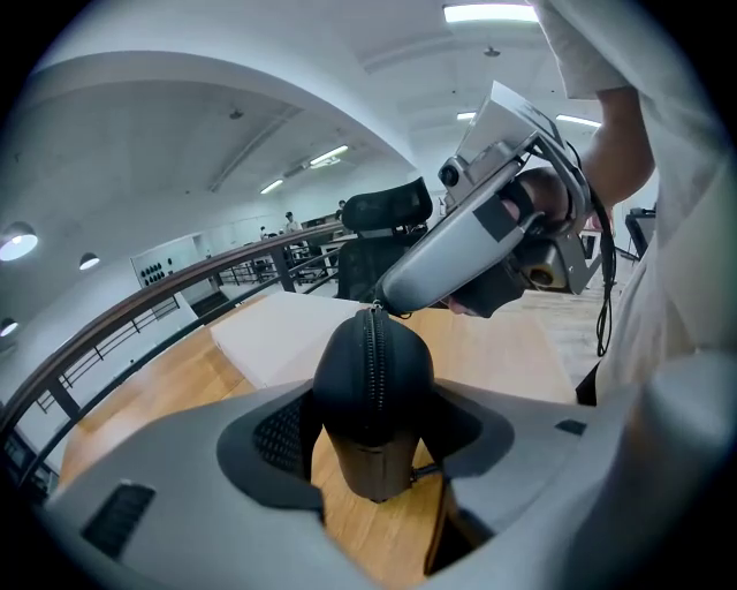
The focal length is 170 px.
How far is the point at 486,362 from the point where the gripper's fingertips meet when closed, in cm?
22.4

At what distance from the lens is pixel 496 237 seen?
0.221 feet

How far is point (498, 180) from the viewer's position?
0.218ft

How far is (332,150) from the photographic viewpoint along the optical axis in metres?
3.501

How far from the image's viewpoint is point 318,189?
4.648m

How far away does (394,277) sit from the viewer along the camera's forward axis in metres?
0.080

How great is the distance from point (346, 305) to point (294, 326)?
11.5 centimetres

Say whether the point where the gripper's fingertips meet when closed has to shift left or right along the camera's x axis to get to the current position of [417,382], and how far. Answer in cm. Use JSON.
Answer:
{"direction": "right", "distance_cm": 1.9}

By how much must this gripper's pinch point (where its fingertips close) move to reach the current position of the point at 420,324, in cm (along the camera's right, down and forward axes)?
(10.5, 0.9, 24.9)

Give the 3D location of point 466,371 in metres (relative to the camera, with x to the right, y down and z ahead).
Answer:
(0.149, 0.115, 0.230)

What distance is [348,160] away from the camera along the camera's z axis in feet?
13.455

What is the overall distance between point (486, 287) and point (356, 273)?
62.3 centimetres

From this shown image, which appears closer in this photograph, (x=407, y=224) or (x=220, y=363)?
(x=220, y=363)

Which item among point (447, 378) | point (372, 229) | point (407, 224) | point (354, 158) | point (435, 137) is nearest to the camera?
point (447, 378)

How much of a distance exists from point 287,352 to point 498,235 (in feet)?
0.933

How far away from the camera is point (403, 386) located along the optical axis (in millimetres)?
83

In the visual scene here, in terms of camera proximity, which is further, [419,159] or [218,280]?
[218,280]

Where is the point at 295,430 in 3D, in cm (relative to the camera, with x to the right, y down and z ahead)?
(-3.8, 7.2, 7.5)

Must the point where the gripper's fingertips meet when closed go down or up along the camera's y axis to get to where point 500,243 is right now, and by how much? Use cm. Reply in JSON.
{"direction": "up", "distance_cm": 7.7}

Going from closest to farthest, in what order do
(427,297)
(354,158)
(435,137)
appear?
(427,297)
(435,137)
(354,158)

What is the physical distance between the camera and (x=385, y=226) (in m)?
0.596

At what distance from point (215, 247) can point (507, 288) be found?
6.126 m

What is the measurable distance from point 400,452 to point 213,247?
19.993ft

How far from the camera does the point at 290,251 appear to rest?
10.067 ft

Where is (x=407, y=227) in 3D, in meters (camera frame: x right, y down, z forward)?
(0.145, -0.248, 0.610)

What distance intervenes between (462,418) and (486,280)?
0.313 feet

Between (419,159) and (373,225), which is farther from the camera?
(419,159)
